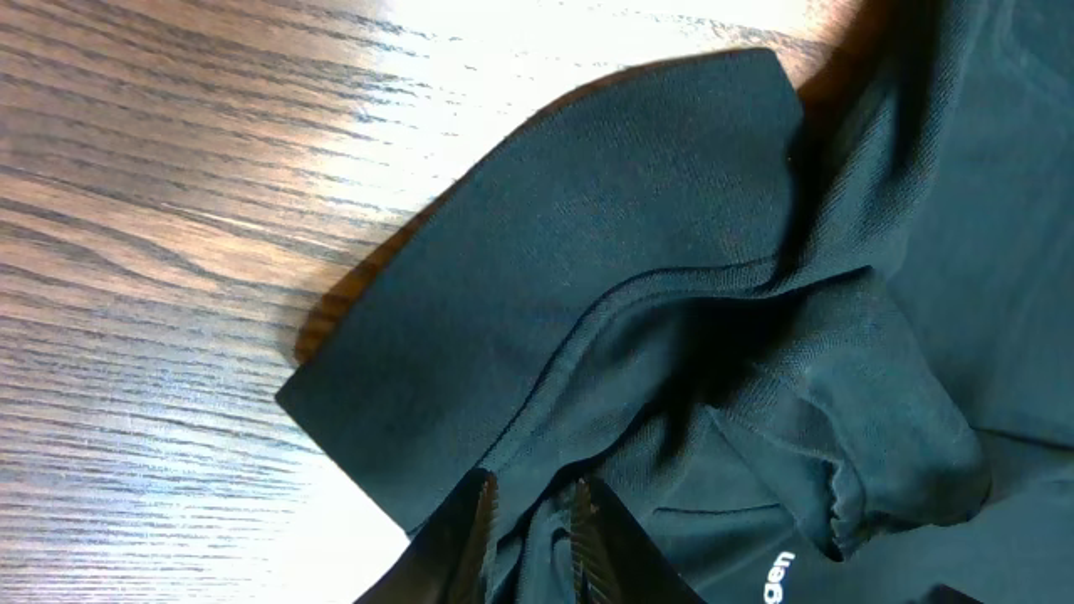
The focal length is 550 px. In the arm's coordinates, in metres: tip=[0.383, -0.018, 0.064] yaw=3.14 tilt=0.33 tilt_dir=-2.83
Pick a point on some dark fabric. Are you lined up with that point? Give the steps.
Dark fabric: at (714, 307)
Where the gripper would land: (465, 349)
Error right in the image ≈ 0.072 m
Error up in the image ≈ 0.008 m
Image right, in the arm's axes = (cos(yaw), sin(yaw)) = (cos(3.14), sin(3.14)) = (-1.000, 0.002)
Image up, in the arm's axes = (-sin(yaw), cos(yaw)) = (-0.002, -1.000)
Move = error right × image right + error up × image up = 0.072 × (-1.000, 0.002) + 0.008 × (-0.002, -1.000) = (-0.072, -0.008) m
Goal = tip + move = (0.383, -0.018) + (-0.072, -0.008) = (0.311, -0.026) m
Distance to move = √((-0.072)² + (-0.008)²) = 0.072 m
Lined up (within 0.02 m)? 0.072 ≥ 0.02, so no
